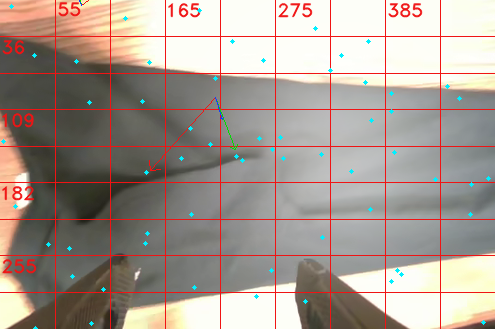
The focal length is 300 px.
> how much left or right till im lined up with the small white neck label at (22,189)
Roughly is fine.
15 cm to the left.
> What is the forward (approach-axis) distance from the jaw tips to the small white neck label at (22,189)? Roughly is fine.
13 cm.
